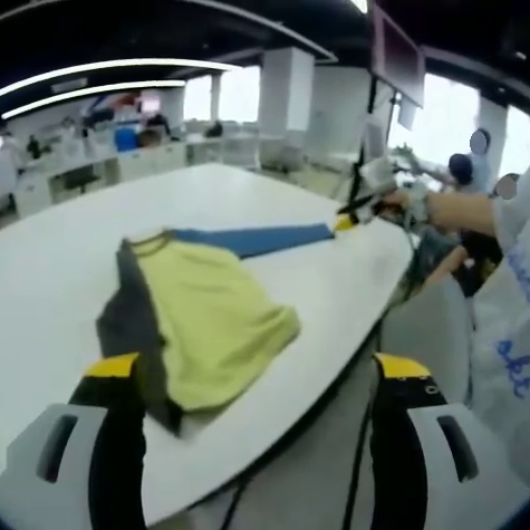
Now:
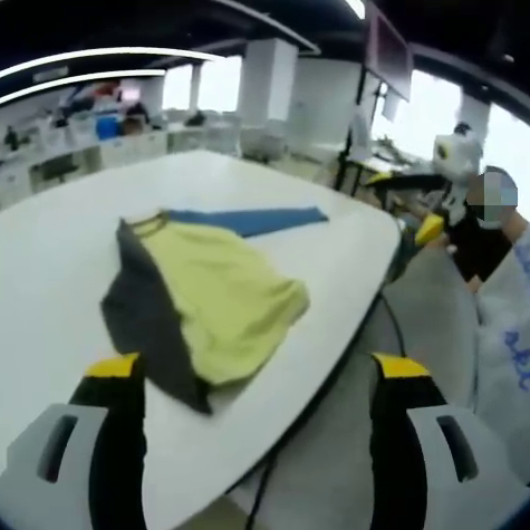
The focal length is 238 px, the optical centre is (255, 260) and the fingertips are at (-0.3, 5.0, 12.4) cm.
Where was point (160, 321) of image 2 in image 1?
[144, 344]
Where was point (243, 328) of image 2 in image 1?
[225, 356]
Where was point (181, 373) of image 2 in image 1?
[156, 395]
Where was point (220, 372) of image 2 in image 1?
[194, 397]
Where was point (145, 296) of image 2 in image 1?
[134, 317]
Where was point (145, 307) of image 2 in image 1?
[133, 328]
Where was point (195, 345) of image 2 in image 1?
[172, 370]
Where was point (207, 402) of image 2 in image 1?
[180, 424]
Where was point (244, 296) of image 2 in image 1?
[231, 322]
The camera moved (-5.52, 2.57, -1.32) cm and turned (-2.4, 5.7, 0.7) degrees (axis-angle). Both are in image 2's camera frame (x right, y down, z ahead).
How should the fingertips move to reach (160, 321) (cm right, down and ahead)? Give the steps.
Same point in image 1: (144, 344)
Lens distortion: too large to triangulate
Estimated depth ≈ 29.6 cm
Right of the camera ≈ -12.9 cm
Down from the camera ≈ 8.4 cm
From the fingertips = (right, down, depth) - fingertips = (-12.9, 8.4, 29.6) - (-0.3, 5.0, 12.4) = (-12.6, 3.4, 17.2) cm
Would the fingertips close on that exact spot? no
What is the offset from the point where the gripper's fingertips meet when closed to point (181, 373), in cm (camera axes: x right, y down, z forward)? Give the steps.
Same point in image 1: (156, 395)
Lens distortion: too large to triangulate
Estimated depth ≈ 24.0 cm
Right of the camera ≈ -8.4 cm
Down from the camera ≈ 12.9 cm
From the fingertips = (right, down, depth) - fingertips = (-8.4, 12.9, 24.0) - (-0.3, 5.0, 12.4) = (-8.1, 7.9, 11.6) cm
Would the fingertips close on that exact spot? no
